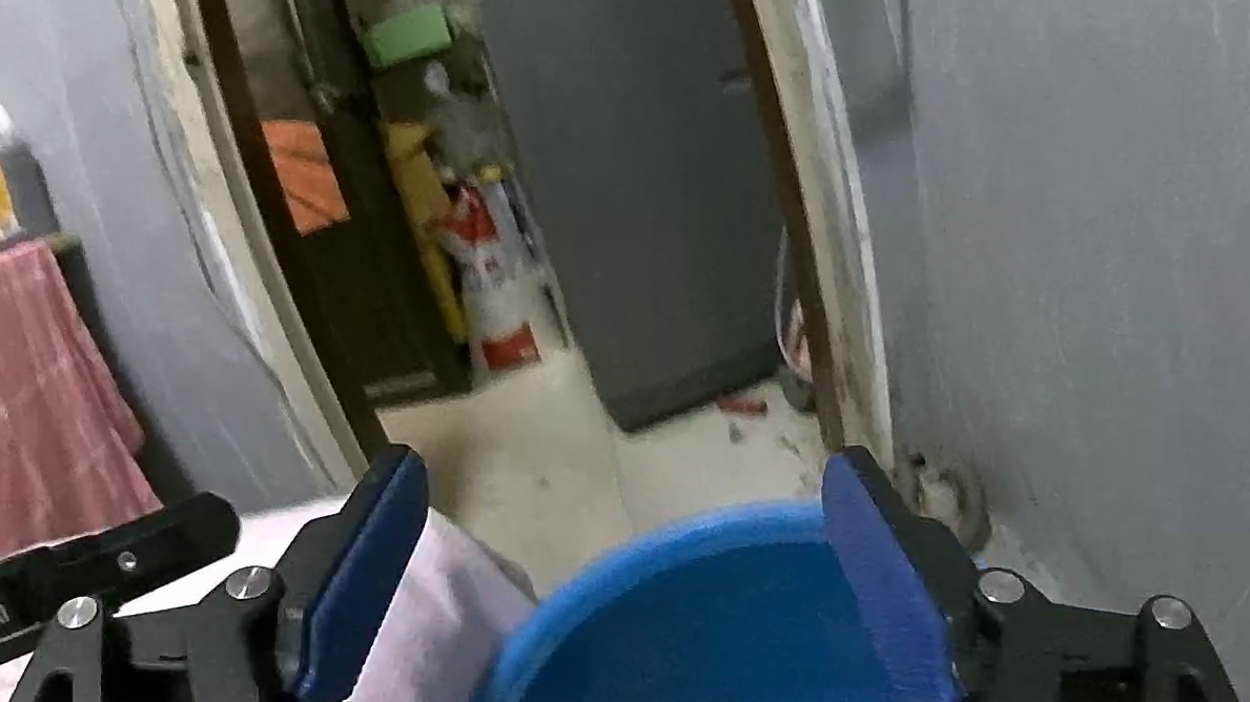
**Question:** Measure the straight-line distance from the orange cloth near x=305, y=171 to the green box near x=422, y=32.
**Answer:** 53.4 centimeters

